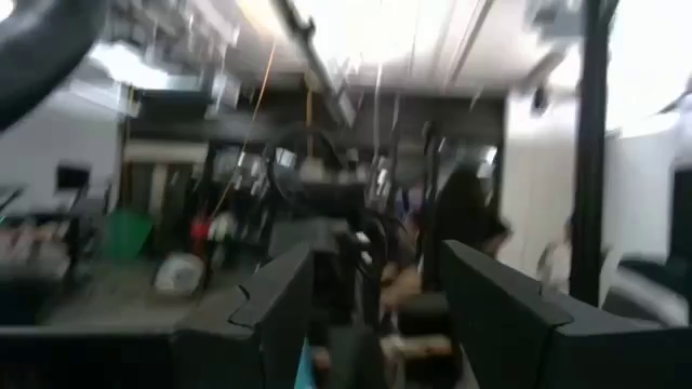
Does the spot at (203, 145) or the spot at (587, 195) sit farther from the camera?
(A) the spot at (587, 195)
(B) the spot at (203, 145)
B
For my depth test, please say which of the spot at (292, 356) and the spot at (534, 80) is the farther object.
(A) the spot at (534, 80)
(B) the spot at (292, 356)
A
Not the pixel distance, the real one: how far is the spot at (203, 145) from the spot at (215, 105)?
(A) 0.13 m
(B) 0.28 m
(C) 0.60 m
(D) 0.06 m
C
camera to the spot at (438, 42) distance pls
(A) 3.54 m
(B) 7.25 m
A
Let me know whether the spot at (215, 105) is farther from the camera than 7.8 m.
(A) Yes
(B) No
B
